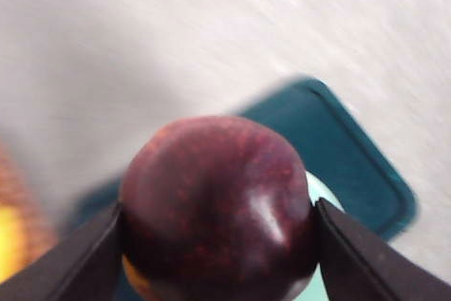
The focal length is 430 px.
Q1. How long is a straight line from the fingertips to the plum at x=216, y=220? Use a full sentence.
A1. The Euclidean distance from the gripper fingertips to the plum at x=216, y=220 is 2.4 centimetres.

